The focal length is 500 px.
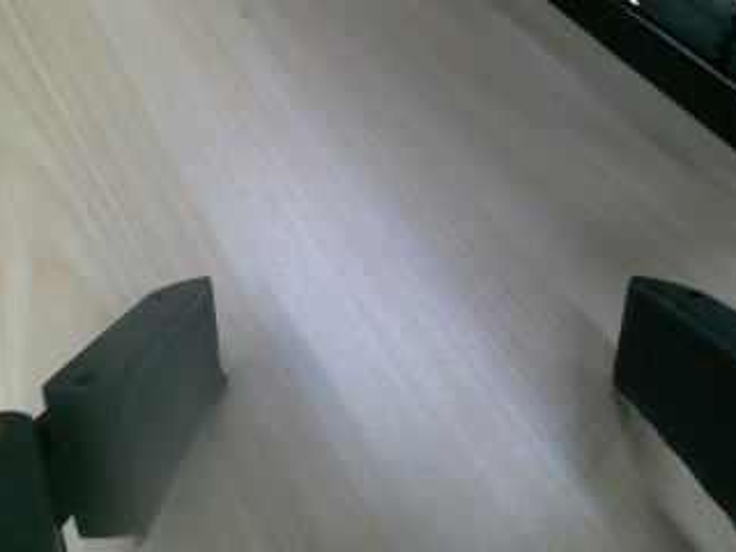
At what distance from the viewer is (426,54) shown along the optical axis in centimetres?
14.9

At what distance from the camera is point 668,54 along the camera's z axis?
0.13 m

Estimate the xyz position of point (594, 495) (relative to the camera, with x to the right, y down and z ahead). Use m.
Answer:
(0.041, 0.040, 0.090)

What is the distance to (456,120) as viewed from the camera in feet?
0.45

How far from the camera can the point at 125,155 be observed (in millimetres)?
133

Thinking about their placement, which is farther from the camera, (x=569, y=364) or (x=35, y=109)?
(x=35, y=109)

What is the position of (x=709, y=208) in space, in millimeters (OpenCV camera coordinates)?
(83, -16, 120)

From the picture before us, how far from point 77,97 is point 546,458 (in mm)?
154

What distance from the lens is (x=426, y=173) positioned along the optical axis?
0.417 feet

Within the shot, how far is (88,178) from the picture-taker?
129 millimetres

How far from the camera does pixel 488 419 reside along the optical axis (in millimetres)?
97

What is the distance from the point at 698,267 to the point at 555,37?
83 millimetres

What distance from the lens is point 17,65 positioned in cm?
15.1

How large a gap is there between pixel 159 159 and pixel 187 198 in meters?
0.02

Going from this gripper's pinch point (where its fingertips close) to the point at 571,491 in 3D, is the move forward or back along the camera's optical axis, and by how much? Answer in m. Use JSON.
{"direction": "back", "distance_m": 0.022}

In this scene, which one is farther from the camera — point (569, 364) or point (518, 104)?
point (518, 104)

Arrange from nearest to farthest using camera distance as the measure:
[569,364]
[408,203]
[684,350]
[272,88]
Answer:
[684,350] < [569,364] < [408,203] < [272,88]

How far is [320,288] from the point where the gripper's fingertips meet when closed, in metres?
0.02

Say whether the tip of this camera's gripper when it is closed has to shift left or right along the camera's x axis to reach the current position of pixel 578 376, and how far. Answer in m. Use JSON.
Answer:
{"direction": "right", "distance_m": 0.033}

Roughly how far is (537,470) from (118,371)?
2.90 inches

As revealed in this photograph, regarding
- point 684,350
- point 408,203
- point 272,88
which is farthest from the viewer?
point 272,88

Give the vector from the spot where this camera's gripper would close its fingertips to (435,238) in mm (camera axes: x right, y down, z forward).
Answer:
(6, -15, 6)

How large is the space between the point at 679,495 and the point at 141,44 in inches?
7.13

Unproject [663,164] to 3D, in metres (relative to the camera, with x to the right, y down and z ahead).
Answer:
(0.076, -0.029, 0.126)

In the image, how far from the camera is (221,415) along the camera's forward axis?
9.9cm

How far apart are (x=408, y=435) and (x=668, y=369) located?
0.152 ft

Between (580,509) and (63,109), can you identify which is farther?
(63,109)
